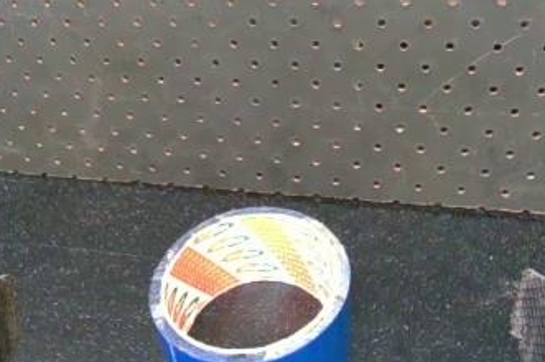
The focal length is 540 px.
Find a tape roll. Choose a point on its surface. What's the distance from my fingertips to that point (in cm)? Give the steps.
Where the fingertips would meet: pixel (267, 281), depth ≈ 9.9 cm
Tape roll: pixel (256, 244), depth ≈ 28.0 cm
Forward = object depth − fingertip depth = 28.0 − 9.9 = 18.1 cm
Right of the fingertips ≈ -0.5 cm
Down from the fingertips ≈ 3.6 cm
Total distance = √(forward² + right² + down²) = √(18.1² + (-0.5)² + 3.6²) = 18.5 cm
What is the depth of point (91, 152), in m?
0.39
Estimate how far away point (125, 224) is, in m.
0.35
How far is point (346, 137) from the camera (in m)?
0.34
